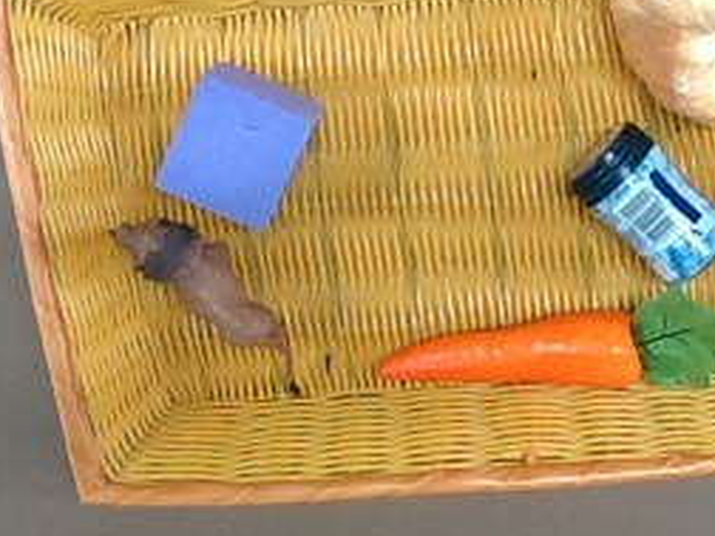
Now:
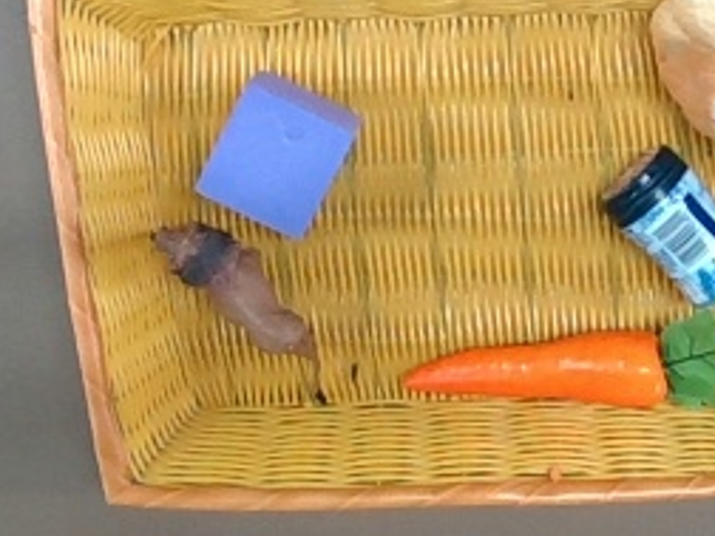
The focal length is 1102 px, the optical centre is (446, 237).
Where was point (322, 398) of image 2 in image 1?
[296, 390]
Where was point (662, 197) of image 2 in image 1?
[628, 174]
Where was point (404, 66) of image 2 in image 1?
[364, 52]
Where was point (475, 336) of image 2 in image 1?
[447, 321]
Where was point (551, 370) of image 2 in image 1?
[524, 353]
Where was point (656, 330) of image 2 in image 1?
[629, 309]
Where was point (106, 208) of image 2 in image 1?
[67, 206]
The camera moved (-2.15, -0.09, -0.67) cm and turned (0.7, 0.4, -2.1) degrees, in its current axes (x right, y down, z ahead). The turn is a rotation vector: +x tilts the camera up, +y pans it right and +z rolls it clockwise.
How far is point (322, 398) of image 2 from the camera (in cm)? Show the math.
Same point in image 1: (296, 390)
Lens distortion: small
Corrected for the turn = (296, 390) rotated by (-0.7, -0.4, 2.1) degrees = (282, 398)
Shift in x = 282 − 322 = -40 px
Pixels from centre = 282 − 446 = -164 px
Depth = (focal length × move right − pixels from centre × move ahead) ÷ shift = (1102 × (-2.15) − (-164) × (-0.67)) ÷ (-40) = (-2369.3 − 109.88) ÷ (-40) = -2479.18 ÷ (-40) = 62.0 cm
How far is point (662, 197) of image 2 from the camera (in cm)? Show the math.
Same point in image 1: (628, 174)
Lens distortion: small
Corrected for the turn = (628, 174) rotated by (-0.7, -0.4, 2.1) degrees = (622, 194)
Shift in x = 622 − 662 = -40 px
Pixels from centre = 622 − 446 = 176 px
Depth = (focal length × move right − pixels from centre × move ahead) ÷ shift = (1102 × (-2.15) − 176 × (-0.67)) ÷ (-40) = (-2369.3 − (-117.92)) ÷ (-40) = -2251.38 ÷ (-40) = 56.3 cm
